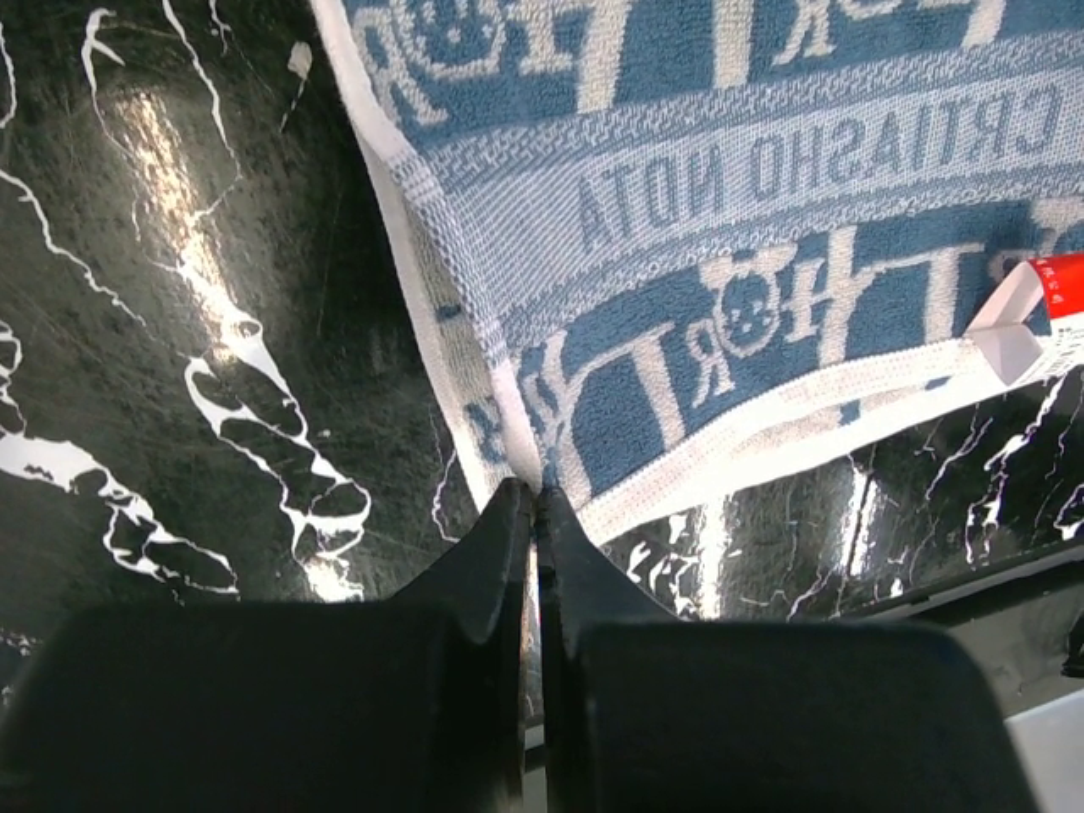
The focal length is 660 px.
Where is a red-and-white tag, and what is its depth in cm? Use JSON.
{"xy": [1000, 331], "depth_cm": 20.3}
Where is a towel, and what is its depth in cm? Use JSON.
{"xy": [705, 236], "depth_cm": 17.6}
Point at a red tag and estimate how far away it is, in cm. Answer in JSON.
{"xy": [1052, 271], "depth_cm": 18.5}
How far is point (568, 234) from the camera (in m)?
0.161
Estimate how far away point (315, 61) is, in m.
0.144
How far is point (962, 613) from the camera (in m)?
0.349
